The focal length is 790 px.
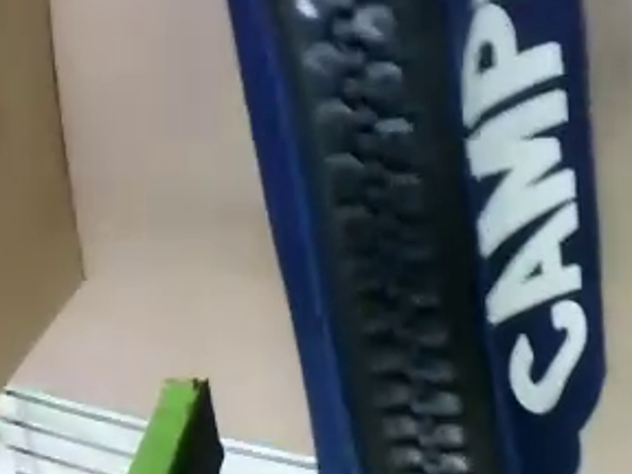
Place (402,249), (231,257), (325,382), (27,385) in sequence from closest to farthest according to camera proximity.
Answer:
(402,249) < (325,382) < (231,257) < (27,385)

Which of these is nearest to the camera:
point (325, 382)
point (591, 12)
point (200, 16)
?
point (325, 382)

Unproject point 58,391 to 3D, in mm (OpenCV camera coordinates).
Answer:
(-100, 60, 291)

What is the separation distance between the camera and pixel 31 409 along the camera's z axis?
20.21 inches

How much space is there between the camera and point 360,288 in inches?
5.21

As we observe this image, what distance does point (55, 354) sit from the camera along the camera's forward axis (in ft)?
0.918

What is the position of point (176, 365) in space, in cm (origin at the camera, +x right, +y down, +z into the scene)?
(-4.8, 4.4, 26.9)

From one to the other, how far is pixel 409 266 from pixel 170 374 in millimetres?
164

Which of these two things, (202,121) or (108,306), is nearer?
(202,121)

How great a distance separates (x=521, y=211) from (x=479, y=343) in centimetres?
2.6

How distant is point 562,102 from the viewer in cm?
14.4

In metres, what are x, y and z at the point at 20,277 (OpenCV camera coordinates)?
(-0.083, 0.012, 0.211)

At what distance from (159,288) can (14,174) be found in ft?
0.219

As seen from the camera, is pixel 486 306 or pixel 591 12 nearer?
pixel 486 306

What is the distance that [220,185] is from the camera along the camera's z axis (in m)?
0.227

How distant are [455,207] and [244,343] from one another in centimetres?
14.5

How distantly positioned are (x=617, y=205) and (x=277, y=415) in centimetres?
13.7

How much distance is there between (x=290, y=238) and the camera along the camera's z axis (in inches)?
5.42

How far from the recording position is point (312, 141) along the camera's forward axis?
12.1 centimetres

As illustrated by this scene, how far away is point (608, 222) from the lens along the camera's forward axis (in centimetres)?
20.5

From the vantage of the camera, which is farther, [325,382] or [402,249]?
[325,382]

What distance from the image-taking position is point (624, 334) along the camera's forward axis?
0.223 m

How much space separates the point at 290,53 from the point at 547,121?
0.178 ft
